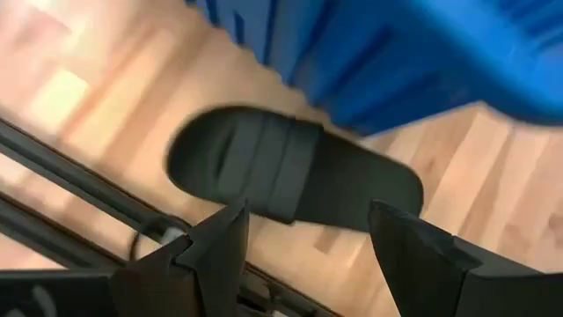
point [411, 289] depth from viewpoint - 8 cm
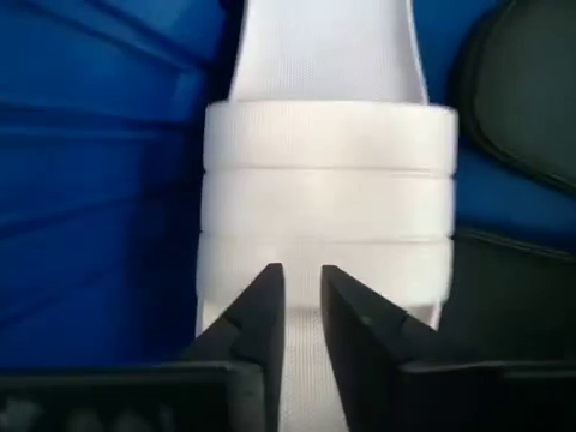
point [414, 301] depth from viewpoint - 14 cm
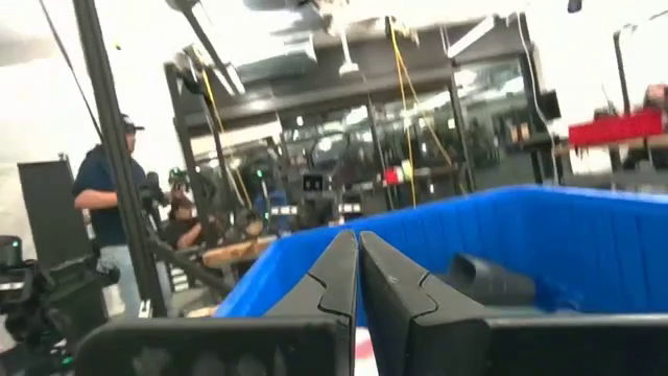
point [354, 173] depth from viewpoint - 510 cm
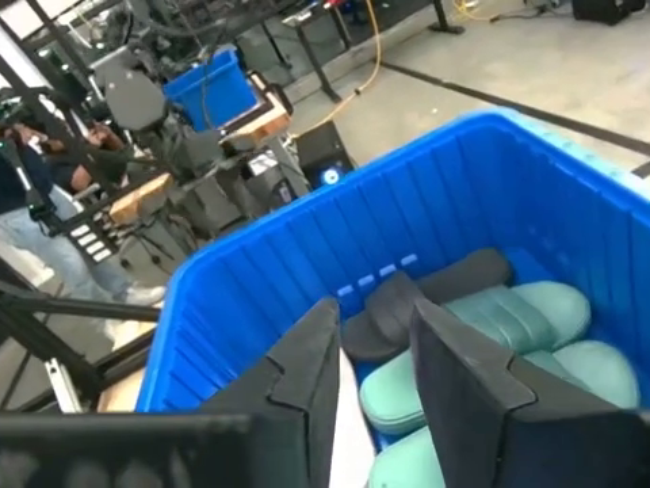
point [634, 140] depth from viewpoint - 195 cm
